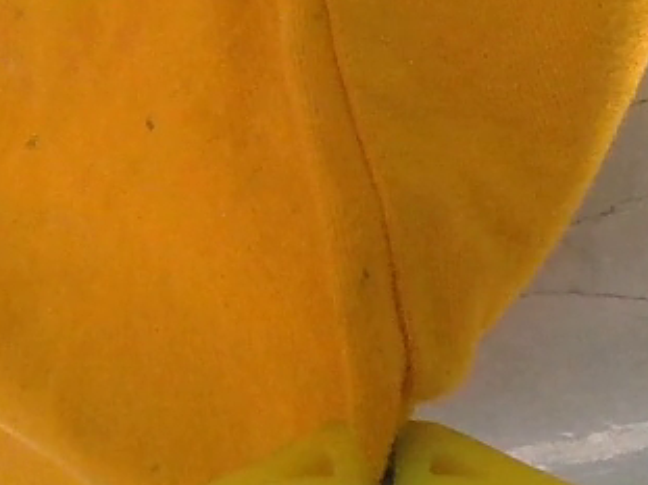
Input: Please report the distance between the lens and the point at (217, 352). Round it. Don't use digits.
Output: six inches
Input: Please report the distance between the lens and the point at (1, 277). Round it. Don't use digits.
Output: seven inches
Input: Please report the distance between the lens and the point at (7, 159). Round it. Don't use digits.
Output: seven inches
